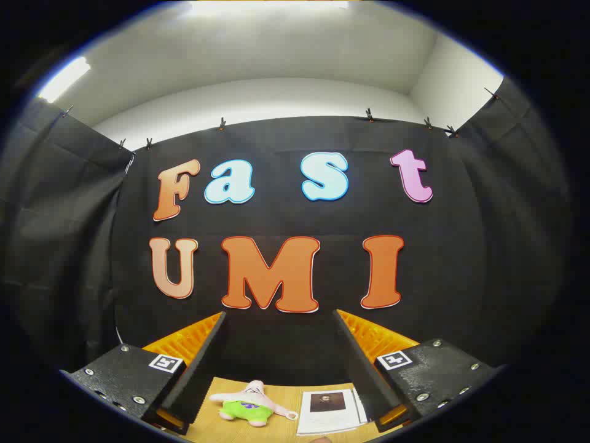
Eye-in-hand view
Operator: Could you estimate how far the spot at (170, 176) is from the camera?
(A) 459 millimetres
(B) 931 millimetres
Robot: B
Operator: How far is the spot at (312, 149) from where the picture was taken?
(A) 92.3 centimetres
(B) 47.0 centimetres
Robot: A
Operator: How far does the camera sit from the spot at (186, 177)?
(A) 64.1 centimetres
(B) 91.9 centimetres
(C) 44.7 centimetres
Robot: B
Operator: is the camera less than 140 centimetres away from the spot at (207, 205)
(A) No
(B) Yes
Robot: B
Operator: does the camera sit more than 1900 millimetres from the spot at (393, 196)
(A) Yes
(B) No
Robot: B
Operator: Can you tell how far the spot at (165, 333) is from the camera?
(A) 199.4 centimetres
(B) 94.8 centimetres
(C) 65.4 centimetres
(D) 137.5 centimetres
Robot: C
